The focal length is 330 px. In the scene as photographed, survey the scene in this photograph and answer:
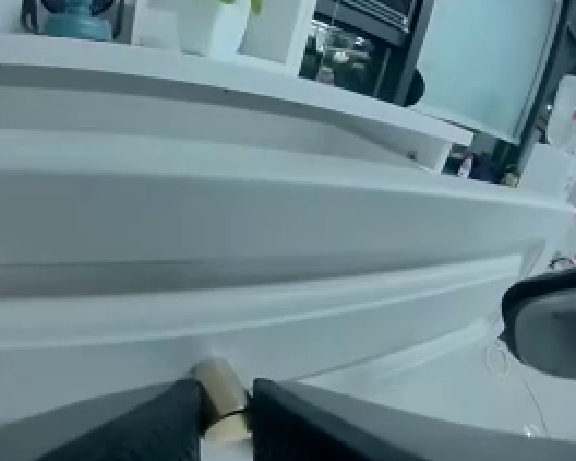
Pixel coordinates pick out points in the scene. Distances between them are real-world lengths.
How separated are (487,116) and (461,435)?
2.60 metres

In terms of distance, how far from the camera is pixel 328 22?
48.85 inches

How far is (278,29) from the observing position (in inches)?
22.69

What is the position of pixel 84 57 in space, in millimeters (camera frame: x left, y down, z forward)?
(101, -89, 135)

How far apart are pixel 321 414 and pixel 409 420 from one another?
22 mm

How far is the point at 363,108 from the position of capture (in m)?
0.24

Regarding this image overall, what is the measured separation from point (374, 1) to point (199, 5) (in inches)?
48.36

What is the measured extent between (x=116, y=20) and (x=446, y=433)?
626 mm

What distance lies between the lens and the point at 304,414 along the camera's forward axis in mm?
82

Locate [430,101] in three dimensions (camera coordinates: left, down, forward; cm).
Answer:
(-81.1, -70.1, 175.3)

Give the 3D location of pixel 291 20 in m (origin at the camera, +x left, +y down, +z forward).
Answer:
(-0.018, -0.376, 0.538)

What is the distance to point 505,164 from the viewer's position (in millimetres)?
2534

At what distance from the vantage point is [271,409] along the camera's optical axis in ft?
0.30

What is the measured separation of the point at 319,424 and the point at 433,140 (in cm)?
34.3

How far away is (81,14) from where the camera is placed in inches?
9.63

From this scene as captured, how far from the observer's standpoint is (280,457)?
3.47 inches

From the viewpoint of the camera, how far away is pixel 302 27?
54.0 cm

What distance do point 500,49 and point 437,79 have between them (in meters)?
0.69

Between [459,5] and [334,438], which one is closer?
[334,438]
